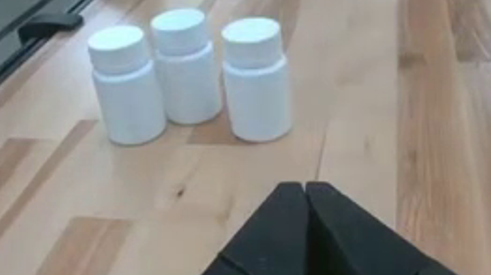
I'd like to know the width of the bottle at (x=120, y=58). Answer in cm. 3.9
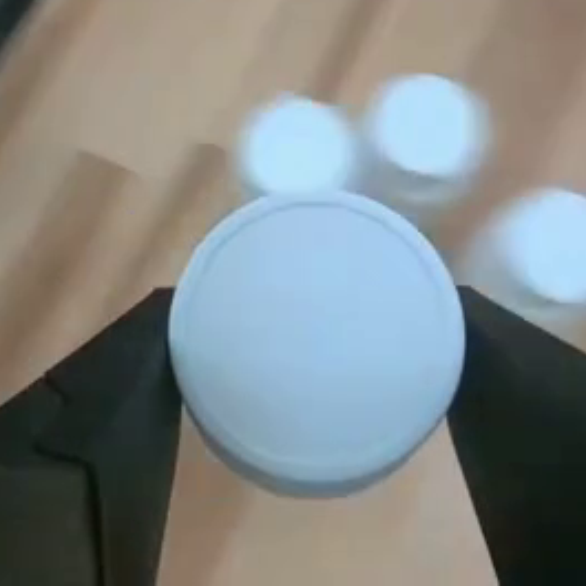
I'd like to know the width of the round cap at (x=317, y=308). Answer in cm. 3.5
